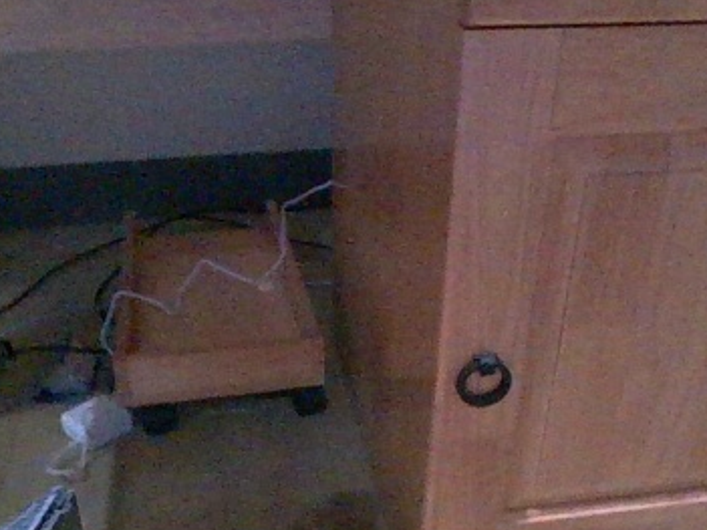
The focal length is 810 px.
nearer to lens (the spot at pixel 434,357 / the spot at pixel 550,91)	spot at pixel 550,91
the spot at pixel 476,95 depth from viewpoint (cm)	48.2
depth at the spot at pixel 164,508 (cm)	86.6
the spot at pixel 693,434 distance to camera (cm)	64.1
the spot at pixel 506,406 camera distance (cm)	59.9
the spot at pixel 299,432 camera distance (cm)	99.1
